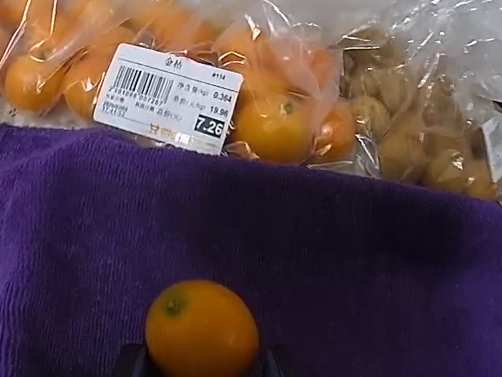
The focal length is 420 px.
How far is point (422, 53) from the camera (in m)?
0.17
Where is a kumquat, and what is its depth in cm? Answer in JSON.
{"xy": [202, 334], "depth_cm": 11.1}
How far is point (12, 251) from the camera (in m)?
0.11
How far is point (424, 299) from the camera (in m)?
0.16
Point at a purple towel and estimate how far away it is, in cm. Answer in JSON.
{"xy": [348, 254], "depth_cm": 15.5}
